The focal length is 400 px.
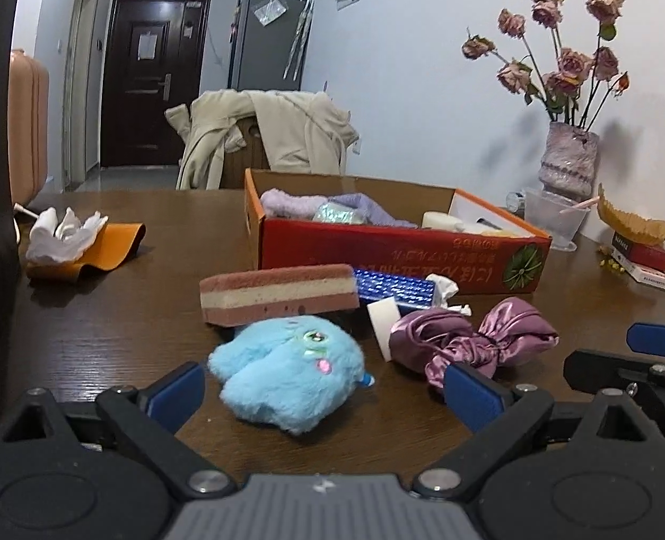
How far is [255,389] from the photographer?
0.198 metres

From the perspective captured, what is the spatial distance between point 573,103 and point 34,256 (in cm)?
93.3

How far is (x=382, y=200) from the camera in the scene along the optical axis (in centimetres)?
57.5

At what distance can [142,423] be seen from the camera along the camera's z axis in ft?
0.250

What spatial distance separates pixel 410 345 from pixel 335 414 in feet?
0.208

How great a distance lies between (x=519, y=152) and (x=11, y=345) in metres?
1.171

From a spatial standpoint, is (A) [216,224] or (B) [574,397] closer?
(B) [574,397]

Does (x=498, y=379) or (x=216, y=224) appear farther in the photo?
(x=216, y=224)

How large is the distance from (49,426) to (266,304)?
182 mm

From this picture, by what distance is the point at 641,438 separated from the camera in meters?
0.064

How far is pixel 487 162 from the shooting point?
3.735 feet

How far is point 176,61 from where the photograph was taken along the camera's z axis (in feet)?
12.688

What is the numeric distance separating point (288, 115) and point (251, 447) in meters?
1.126

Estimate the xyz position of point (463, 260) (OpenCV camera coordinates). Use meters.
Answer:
(0.130, -0.009, 0.378)

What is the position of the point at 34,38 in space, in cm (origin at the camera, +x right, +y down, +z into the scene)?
(-189.9, -148.4, 166.0)

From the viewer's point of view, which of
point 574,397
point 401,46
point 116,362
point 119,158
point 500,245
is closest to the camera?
point 116,362

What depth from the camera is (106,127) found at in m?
3.890

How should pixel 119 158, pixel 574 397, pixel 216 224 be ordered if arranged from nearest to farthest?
pixel 574 397
pixel 216 224
pixel 119 158

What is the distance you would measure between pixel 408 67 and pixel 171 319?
1590 millimetres

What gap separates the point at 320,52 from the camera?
2488 mm

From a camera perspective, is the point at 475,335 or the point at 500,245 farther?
the point at 500,245

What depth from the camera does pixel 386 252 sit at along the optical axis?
0.353 metres

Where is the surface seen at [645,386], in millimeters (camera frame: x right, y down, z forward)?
(116, 43, 108)
